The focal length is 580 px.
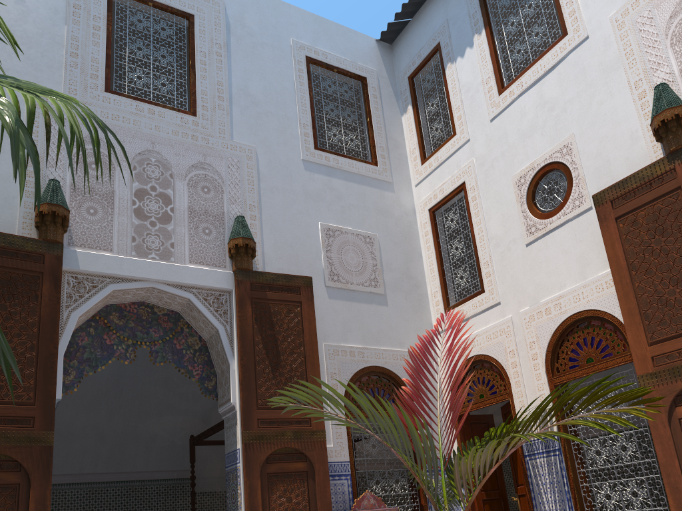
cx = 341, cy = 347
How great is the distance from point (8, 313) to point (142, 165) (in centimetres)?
140

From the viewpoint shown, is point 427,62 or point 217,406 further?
point 217,406

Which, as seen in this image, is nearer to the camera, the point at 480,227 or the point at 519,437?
the point at 519,437

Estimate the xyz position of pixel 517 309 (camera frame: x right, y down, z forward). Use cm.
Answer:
(125, -27, 414)

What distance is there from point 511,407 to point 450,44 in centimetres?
314

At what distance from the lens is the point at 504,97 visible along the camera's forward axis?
4384mm

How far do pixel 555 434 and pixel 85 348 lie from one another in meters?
2.84

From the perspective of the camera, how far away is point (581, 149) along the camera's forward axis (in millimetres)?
3767

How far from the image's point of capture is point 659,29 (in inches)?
132

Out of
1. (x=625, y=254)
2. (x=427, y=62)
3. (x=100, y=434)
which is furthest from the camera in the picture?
(x=100, y=434)

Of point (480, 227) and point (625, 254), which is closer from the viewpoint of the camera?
point (625, 254)

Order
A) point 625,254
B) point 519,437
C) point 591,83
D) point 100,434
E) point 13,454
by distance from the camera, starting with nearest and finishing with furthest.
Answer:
point 519,437 < point 13,454 < point 625,254 < point 591,83 < point 100,434

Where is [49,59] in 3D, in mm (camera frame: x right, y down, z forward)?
(-1941, -1921, 3887)

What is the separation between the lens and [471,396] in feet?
14.8

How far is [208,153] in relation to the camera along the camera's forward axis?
14.1 ft

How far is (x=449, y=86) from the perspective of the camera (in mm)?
4959

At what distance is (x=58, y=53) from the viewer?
3.94 metres

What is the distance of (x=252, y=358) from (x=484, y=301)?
5.94 feet

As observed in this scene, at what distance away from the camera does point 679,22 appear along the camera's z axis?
10.7ft

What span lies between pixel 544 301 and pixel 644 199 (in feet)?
2.95

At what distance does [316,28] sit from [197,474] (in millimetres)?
4503

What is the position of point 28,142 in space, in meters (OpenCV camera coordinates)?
(-1.20, -0.79, 2.25)

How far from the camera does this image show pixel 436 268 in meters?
4.93
